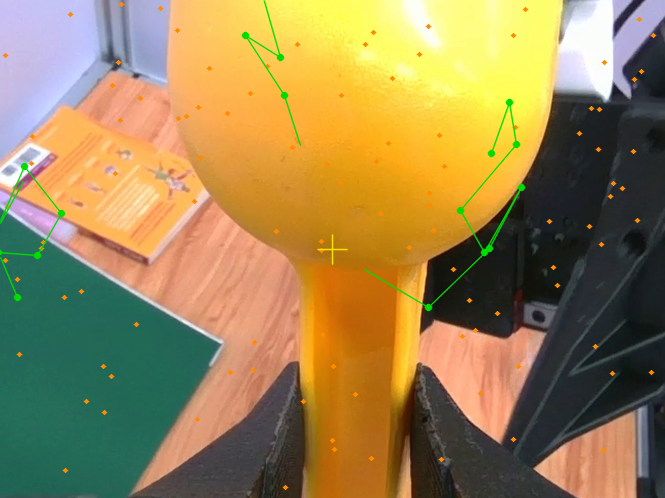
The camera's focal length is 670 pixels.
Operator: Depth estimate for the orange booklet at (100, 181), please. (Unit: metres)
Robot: 0.706 m
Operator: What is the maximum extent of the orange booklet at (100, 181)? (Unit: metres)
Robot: 0.199 m
